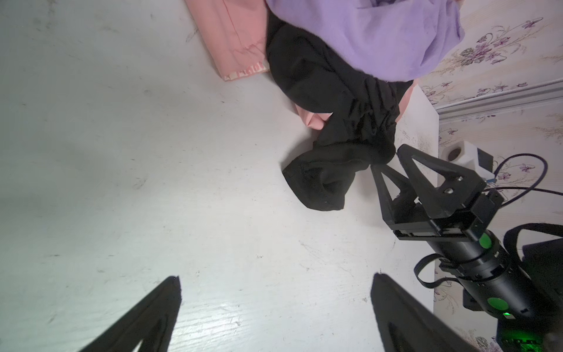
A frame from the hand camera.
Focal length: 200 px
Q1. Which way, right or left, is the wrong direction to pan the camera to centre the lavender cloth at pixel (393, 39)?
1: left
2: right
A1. 1

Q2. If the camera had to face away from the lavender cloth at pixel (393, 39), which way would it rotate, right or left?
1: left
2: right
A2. 1

